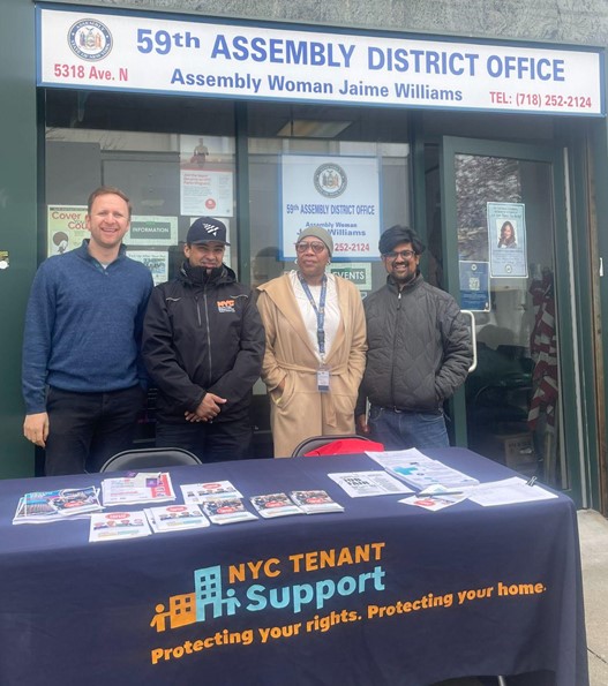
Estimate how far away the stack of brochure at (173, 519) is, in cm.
204.1
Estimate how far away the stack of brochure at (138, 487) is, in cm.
236.7
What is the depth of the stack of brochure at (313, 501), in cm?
219.7
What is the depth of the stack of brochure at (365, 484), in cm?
243.8
